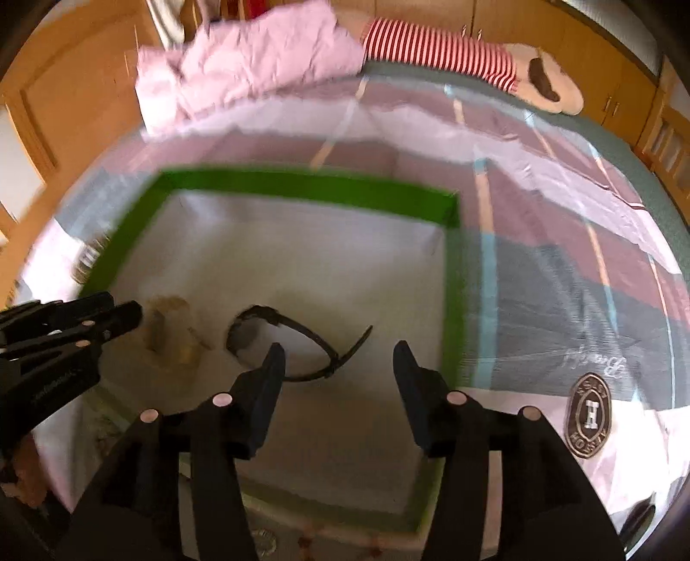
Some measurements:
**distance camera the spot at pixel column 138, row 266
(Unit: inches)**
roughly 8.1 inches

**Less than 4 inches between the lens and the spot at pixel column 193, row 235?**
no

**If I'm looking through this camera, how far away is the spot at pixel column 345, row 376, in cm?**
roughly 17.5 centimeters

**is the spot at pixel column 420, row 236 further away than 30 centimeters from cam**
no

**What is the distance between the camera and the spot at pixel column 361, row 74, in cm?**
roughly 52.0 centimeters

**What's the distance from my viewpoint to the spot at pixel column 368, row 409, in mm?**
roughly 163 millimeters

